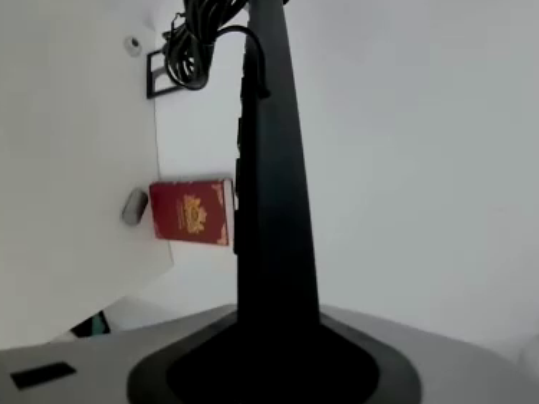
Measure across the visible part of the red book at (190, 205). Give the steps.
Actual size ≈ 16.9 cm
Opposite edges: (190, 181), (190, 242)
Apparent size = 242 - 181 = 61 px
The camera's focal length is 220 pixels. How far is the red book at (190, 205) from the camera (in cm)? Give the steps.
Depth = focal length · actual size / apparent size = 220 · 16.9 / 61 = 61.0 cm
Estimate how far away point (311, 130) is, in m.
0.49
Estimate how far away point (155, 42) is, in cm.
55.2
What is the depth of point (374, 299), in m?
0.52
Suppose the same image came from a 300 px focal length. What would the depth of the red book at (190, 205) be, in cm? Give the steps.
Depth = focal length · actual size / apparent size = 300 · 16.9 / 61 = 83.1 cm
